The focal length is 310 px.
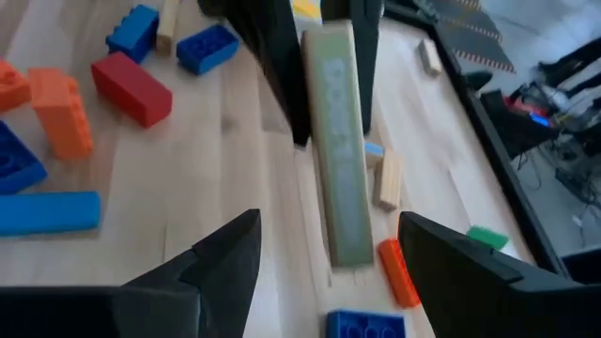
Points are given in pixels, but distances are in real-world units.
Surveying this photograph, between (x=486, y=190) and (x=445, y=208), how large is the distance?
0.101 m

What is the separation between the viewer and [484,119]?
1.607ft

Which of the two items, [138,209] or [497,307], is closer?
[497,307]

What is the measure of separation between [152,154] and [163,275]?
9.09 inches

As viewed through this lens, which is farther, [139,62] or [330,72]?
[139,62]

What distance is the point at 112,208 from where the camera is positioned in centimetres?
23.0

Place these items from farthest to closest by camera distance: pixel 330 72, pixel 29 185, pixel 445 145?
pixel 445 145 → pixel 29 185 → pixel 330 72

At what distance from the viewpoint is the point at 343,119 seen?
9.0 cm

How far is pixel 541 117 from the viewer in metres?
1.726

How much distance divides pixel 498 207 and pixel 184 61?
1.446 ft

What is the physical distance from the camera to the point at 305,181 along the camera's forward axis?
31.4cm

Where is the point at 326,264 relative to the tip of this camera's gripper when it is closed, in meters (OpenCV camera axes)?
(0.008, 0.067, 0.169)

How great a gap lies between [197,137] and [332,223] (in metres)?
0.229

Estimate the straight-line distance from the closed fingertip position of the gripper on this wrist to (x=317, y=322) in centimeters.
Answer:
17.7

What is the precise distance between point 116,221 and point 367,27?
22.3cm

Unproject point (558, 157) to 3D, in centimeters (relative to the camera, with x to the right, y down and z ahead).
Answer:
(205.8, -11.3, 245.9)

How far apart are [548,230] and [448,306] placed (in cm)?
241.1

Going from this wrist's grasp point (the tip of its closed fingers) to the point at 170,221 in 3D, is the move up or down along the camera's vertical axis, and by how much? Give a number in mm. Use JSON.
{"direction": "down", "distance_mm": 22}

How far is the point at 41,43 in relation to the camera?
0.272 m

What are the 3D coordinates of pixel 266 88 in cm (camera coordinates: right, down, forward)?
(-4.7, -9.6, 35.5)

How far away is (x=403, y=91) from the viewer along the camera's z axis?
0.466 meters

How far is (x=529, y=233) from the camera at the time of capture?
1.342 ft

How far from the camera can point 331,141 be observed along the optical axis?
0.297 ft

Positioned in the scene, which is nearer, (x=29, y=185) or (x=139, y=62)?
(x=29, y=185)

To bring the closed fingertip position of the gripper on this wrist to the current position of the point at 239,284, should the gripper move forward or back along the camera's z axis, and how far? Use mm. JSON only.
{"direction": "back", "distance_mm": 26}

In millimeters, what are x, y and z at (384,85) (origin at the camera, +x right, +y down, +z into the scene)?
(117, -127, 453)

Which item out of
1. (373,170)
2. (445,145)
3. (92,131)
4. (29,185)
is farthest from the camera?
(445,145)
